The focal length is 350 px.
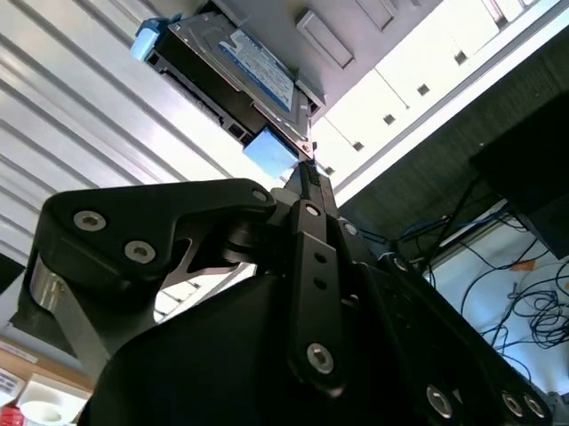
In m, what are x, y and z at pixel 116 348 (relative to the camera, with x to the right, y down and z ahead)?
(-0.032, 0.027, 0.067)

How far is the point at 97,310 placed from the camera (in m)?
0.07

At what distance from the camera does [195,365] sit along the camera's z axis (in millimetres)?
61

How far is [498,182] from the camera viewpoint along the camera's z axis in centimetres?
109.2

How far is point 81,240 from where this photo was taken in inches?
2.80

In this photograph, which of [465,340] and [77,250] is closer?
[77,250]

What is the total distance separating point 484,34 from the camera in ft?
0.98

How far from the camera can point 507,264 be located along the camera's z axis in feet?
4.29

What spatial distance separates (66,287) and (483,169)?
131.4 centimetres

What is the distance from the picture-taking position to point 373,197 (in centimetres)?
132.0

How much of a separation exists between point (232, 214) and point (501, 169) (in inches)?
48.70

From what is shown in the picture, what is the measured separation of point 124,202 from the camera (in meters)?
0.09

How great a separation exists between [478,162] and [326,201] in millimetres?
1246

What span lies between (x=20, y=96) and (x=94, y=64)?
8.7 centimetres

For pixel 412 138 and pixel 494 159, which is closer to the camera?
pixel 412 138

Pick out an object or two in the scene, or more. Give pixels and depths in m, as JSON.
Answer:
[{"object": "disk", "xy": [241, 67], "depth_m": 0.208}]

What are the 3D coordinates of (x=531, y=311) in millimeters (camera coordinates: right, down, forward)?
(1015, 418, 1426)

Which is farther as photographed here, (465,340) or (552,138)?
(552,138)
